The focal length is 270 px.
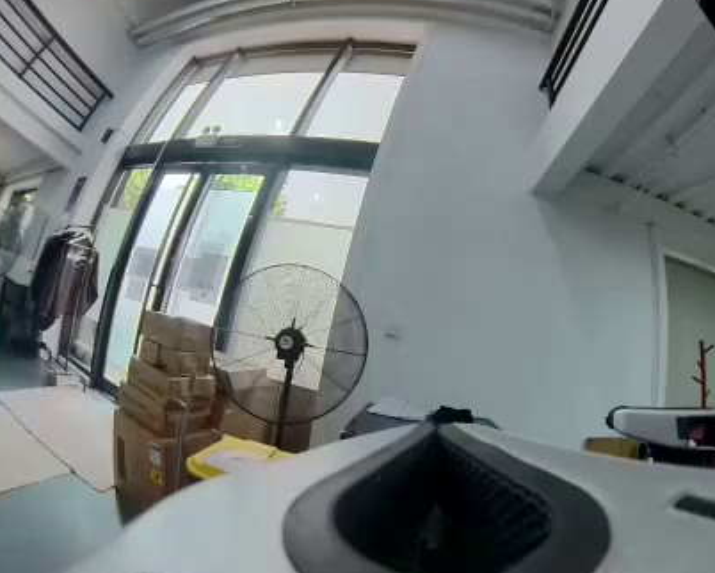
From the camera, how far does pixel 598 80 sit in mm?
820

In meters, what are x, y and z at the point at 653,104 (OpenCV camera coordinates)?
(1.768, -1.260, 0.849)

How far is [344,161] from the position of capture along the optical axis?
2.374 metres

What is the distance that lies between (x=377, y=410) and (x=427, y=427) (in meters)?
1.073

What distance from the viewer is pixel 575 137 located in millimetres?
1117

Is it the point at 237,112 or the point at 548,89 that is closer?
the point at 548,89

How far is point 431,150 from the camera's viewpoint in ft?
6.187

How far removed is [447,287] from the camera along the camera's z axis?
63.04 inches

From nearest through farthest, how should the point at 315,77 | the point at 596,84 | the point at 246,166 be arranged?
1. the point at 596,84
2. the point at 246,166
3. the point at 315,77

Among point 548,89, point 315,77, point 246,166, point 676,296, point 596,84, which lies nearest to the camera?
point 596,84

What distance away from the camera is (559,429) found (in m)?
1.216

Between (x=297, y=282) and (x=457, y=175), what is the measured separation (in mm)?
1331

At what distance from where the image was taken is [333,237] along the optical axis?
7.397ft

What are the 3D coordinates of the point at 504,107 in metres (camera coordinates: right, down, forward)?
(1.184, -1.620, 1.876)

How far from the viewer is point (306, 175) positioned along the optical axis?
98.66 inches

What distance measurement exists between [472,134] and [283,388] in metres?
2.224

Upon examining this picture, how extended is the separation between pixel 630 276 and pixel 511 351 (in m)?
1.172

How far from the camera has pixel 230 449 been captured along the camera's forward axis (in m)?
1.076

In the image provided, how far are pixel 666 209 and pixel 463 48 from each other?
2.611 meters

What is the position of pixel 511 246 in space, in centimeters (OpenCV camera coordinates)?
(100.3, -28.2, 157.0)

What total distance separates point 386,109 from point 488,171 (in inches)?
54.14

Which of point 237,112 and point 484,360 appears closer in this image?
point 484,360

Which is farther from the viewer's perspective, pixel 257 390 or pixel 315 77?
pixel 315 77
